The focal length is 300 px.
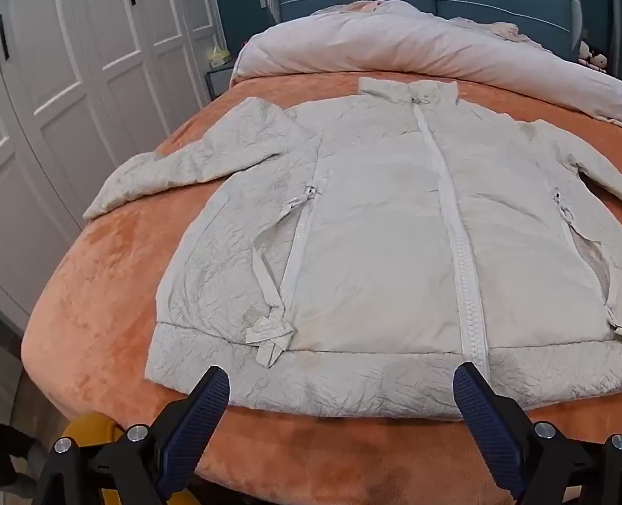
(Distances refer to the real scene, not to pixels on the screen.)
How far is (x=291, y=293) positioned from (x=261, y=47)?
1078mm

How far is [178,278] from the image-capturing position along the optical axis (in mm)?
267

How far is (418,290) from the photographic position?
0.695 feet

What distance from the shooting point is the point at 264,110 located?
1.673 feet

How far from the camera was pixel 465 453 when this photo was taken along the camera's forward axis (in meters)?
0.16

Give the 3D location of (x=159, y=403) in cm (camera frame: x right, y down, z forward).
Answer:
(-13.6, 12.5, 21.4)

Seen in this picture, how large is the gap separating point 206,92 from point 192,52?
30.7 cm

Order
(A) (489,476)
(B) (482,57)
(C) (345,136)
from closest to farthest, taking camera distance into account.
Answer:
(A) (489,476)
(C) (345,136)
(B) (482,57)

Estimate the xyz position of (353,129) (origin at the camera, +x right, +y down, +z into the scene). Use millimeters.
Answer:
(64, -203, 461)

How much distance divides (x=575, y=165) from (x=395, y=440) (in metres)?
0.47

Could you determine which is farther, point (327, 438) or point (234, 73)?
point (234, 73)

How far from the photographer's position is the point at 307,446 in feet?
0.61

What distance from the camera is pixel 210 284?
259mm

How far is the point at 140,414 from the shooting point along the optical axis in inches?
8.21

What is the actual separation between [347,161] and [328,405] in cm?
30.6

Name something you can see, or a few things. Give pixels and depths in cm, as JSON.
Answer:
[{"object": "cream quilted jacket", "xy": [390, 233], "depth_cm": 26.5}, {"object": "orange bedspread", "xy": [112, 350], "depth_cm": 26.2}]

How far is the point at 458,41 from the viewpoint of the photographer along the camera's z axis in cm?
69.6

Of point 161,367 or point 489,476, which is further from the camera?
point 161,367
